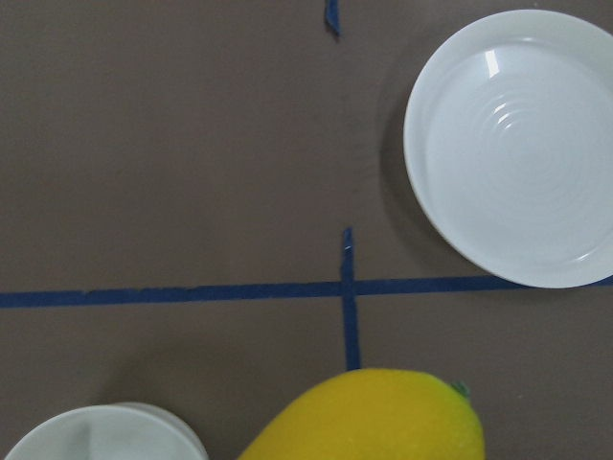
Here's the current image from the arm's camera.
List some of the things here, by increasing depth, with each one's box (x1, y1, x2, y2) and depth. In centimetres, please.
white plate: [6, 402, 208, 460]; 27.0 cm
white plate: [404, 11, 613, 288]; 30.1 cm

